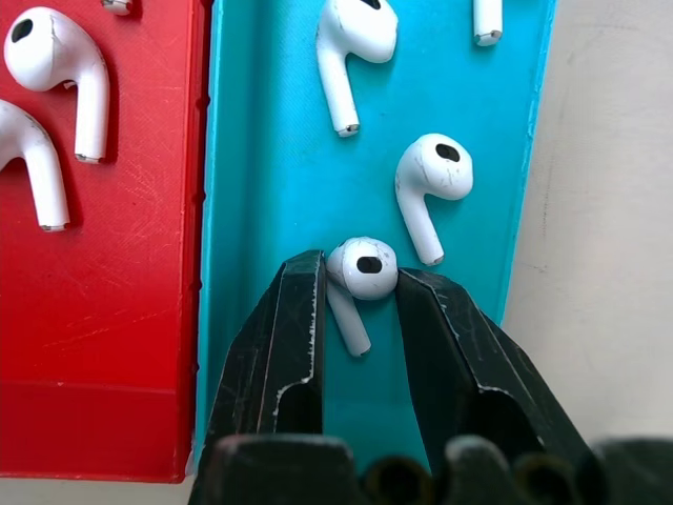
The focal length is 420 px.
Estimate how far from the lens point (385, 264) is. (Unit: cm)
9.1

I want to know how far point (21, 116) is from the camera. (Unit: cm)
9.1

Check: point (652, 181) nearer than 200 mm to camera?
yep

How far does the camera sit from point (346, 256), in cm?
9.2

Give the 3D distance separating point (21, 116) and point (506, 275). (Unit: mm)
119

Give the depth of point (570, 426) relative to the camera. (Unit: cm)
5.7

